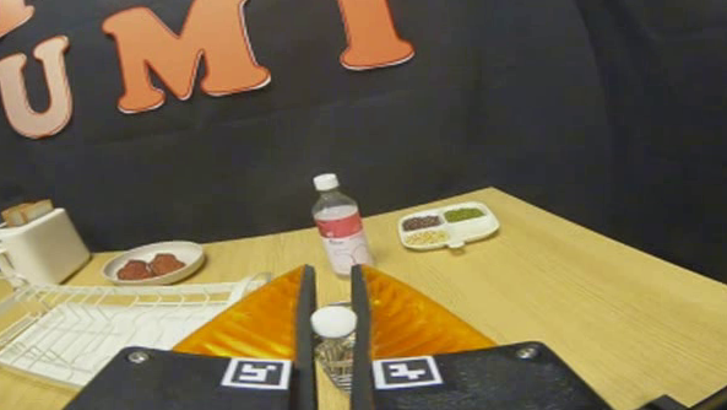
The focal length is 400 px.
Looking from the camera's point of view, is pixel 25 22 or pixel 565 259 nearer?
pixel 565 259

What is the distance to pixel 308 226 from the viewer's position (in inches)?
32.50

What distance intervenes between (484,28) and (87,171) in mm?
953

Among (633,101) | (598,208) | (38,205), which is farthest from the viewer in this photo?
(598,208)

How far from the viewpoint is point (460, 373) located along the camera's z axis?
0.078 m

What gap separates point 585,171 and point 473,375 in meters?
0.943

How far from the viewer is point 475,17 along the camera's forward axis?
0.743 m

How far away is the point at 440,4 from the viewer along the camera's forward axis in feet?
2.371

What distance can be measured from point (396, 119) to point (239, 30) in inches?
14.91

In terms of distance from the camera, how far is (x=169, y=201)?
0.786m

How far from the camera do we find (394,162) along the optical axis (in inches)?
32.13

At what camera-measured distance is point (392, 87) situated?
2.512 feet

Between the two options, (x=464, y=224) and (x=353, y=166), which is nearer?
(x=464, y=224)

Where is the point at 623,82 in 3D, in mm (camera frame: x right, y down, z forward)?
(593, -272, 724)

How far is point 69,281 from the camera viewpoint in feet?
2.056

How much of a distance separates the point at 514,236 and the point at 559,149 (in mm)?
376

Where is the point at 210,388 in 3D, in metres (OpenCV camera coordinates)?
(-0.029, 0.045, 0.071)
